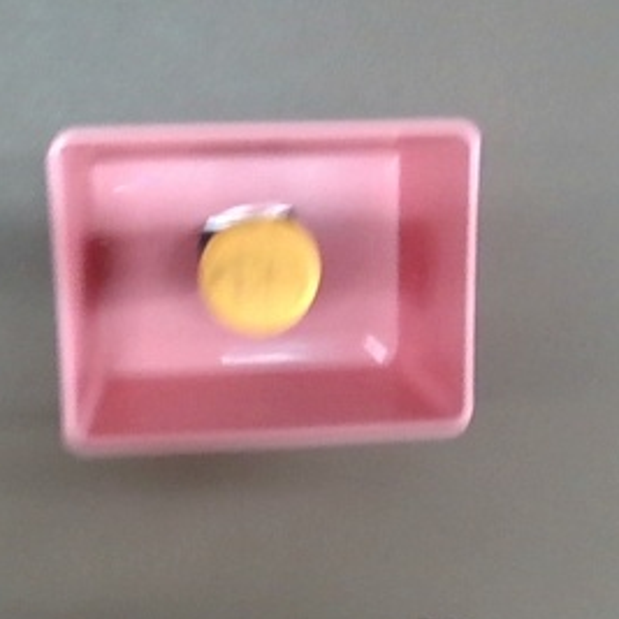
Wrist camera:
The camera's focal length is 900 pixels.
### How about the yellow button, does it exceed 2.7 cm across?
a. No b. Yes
b

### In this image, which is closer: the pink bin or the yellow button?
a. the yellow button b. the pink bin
a

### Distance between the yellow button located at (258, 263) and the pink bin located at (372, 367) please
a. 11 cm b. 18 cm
a

